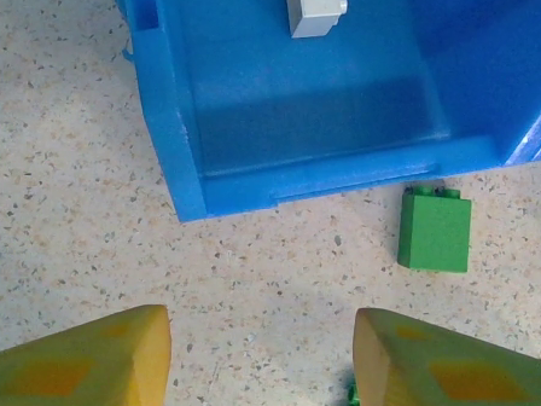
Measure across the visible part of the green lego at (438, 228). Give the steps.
Actual span ~ 3.5 cm
Endpoints: (400, 226), (469, 231)
Span in the image = sqrt((469 - 400)**2 + (231 - 226)**2) = 69 px
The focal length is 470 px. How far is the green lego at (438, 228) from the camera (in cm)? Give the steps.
Depth = focal length * actual span / span in the image = 470 * 3.5 / 69 = 23.8 cm
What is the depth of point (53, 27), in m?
0.25
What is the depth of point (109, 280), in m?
0.24
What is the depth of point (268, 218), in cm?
24.9
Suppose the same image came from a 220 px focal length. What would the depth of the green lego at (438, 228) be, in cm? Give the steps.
Depth = focal length * actual span / span in the image = 220 * 3.5 / 69 = 11.2 cm
